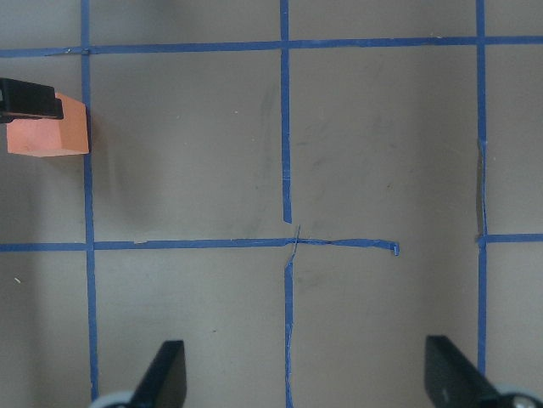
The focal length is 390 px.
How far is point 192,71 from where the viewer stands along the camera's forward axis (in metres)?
0.476

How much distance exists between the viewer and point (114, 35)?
47.5 cm

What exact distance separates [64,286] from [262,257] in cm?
24.9

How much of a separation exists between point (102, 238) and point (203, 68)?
24.2 centimetres

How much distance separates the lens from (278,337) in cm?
48.7

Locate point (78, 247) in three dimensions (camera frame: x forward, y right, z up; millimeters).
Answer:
(487, -240, -52)

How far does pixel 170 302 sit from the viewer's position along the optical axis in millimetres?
488

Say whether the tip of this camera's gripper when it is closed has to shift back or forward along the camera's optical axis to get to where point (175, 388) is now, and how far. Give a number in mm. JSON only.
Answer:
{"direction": "back", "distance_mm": 28}

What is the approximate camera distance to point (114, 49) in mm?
476

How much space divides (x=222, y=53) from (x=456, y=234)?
1.177 ft

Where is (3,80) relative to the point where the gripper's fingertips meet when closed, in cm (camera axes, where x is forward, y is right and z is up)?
(14.8, -22.4, 15.6)

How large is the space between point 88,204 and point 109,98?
132mm

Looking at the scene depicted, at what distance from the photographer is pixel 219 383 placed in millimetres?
491

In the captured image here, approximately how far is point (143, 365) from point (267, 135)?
1.065 ft

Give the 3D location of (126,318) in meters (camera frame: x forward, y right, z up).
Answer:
(0.489, -0.181, -0.140)

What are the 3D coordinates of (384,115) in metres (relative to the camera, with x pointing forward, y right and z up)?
(0.474, 0.135, 0.108)

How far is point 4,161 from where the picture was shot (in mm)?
484

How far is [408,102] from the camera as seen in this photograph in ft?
1.551

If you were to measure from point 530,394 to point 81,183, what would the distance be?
615mm

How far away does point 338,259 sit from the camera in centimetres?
48.3

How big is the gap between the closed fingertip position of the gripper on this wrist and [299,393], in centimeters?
37.4

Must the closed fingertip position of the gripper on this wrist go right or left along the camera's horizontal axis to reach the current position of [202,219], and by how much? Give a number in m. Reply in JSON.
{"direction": "left", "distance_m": 0.098}
